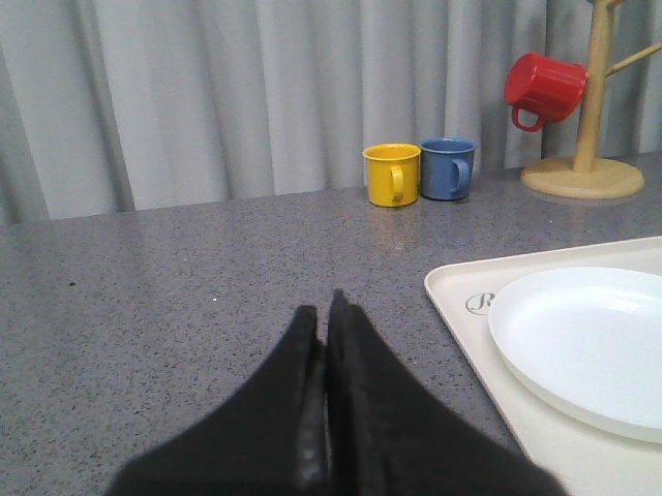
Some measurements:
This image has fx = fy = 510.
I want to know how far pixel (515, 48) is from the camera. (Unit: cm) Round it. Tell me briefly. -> Pixel (515, 48) sits about 73 centimeters away.
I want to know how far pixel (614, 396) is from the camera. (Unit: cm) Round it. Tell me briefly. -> Pixel (614, 396) sits about 33 centimeters away.
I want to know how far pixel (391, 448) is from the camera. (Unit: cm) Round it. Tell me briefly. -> Pixel (391, 448) sits about 6 centimeters away.
